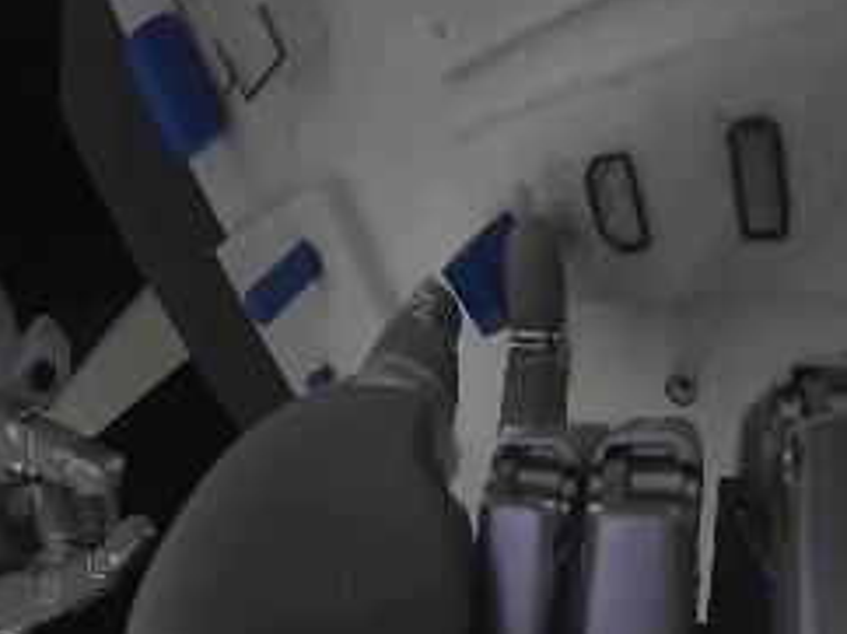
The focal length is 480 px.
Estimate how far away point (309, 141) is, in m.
0.199
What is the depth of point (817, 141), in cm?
8.0
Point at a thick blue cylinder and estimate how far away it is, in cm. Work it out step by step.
Pixel: (299, 267)
Opposite edges: (250, 317), (314, 252)
Span in the image = sqrt((314 - 250)^2 + (317 - 252)^2) = 91 px
Physical span ≈ 3.8 cm
Depth = focal length * physical span / span in the image = 480 * 3.8 / 91 = 20.0 cm
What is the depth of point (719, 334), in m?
0.132
